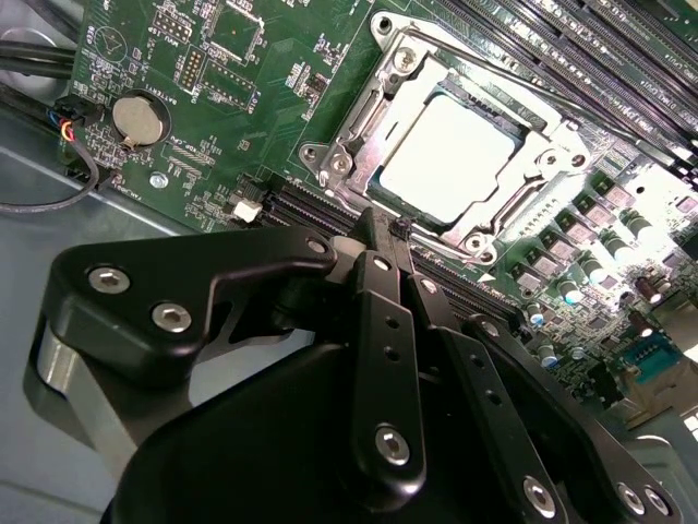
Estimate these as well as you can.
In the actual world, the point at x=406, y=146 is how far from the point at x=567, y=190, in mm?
About 73 millimeters.
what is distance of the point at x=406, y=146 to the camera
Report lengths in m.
About 0.168 meters.
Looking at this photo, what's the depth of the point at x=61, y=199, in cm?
About 18.1 centimeters.
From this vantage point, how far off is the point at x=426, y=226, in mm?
About 192 millimeters.
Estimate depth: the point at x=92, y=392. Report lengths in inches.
About 2.7 inches.
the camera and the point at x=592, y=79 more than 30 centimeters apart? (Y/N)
N.
